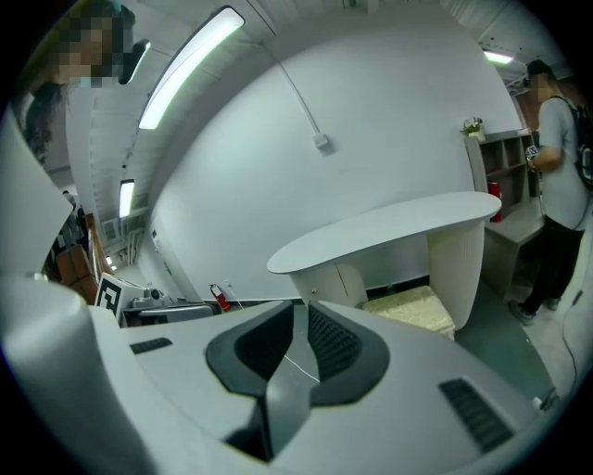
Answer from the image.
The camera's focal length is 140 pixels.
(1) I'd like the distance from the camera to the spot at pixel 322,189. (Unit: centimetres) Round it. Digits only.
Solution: 100
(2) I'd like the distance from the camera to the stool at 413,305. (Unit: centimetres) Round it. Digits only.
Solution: 44
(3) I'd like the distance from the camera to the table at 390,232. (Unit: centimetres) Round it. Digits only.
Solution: 50
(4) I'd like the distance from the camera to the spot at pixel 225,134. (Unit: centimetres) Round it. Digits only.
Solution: 108
